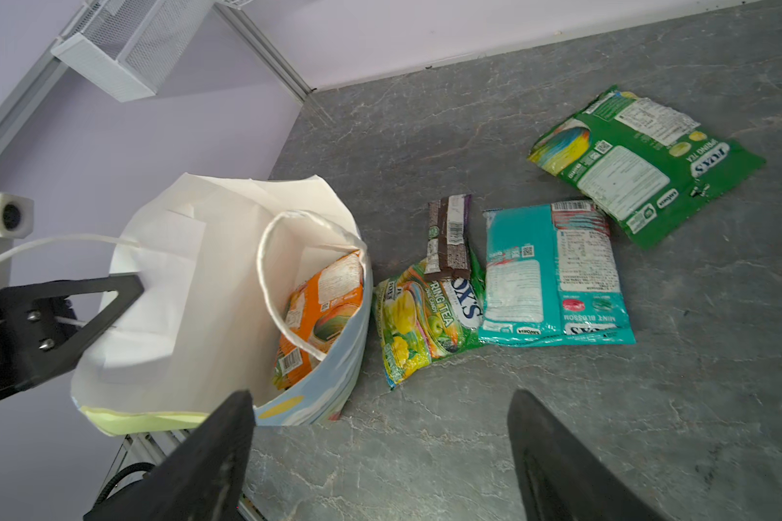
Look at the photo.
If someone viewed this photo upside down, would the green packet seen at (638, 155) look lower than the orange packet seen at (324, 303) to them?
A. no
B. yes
B
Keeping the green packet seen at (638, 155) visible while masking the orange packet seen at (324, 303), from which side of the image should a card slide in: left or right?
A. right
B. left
B
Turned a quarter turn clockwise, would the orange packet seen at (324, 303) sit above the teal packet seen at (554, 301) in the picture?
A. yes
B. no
A
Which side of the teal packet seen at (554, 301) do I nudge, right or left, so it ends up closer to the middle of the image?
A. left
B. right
B
